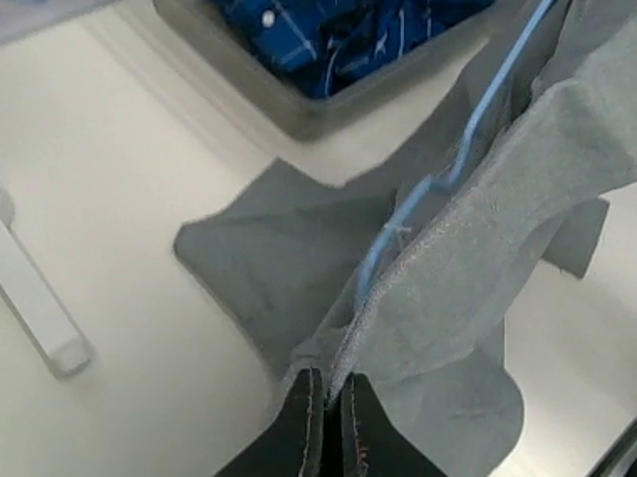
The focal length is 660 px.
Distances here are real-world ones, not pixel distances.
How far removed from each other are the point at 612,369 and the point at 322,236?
299 mm

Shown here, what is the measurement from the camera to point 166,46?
0.752 m

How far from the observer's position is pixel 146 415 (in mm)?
511

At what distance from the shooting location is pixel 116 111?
27.10 inches

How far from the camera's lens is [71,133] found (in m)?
0.664

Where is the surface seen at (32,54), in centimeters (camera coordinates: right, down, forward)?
(-29.9, -19.2, 71.8)

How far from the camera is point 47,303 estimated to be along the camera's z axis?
535 millimetres

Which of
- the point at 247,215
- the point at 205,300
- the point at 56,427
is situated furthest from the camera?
the point at 247,215

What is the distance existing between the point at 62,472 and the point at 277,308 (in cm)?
21.2

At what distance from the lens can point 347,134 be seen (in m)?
0.712

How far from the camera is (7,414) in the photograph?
49.9 cm

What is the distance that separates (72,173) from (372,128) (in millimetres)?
310

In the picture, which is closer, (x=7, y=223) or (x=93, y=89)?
(x=7, y=223)

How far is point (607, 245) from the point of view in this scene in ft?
2.219

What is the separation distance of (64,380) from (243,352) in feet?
0.473

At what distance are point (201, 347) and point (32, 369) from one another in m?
0.134

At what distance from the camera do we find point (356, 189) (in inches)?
26.06

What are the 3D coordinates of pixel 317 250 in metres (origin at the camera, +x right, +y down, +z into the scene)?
(0.000, 0.011, 0.597)

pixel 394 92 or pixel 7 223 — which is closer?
pixel 7 223

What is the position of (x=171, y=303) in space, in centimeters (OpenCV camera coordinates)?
(-12.7, 5.7, 57.1)

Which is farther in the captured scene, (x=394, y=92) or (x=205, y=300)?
(x=394, y=92)

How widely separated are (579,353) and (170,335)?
374 mm

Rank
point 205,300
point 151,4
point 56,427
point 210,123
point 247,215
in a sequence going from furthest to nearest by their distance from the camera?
1. point 151,4
2. point 210,123
3. point 247,215
4. point 205,300
5. point 56,427
